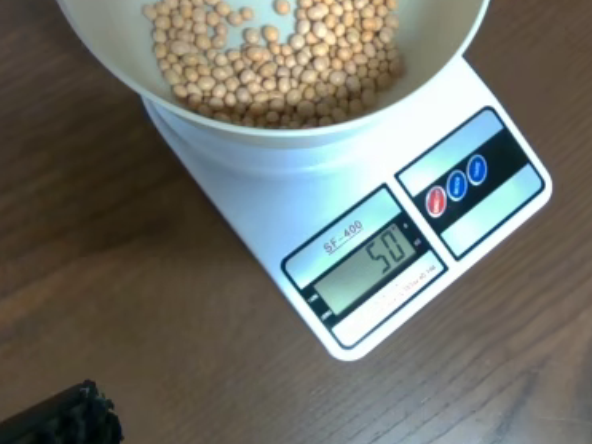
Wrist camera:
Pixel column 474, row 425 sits 25.6 cm from the camera.
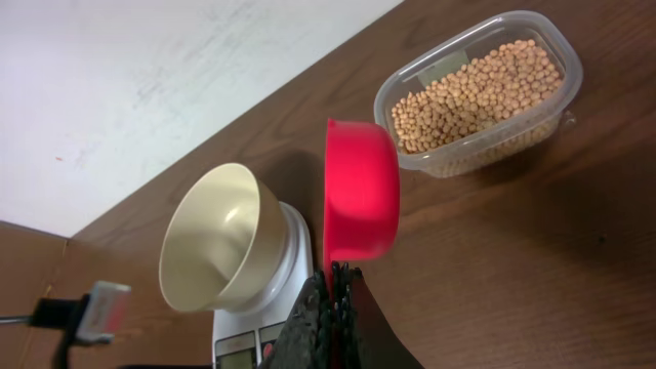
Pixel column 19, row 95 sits 56.0 cm from the camera.
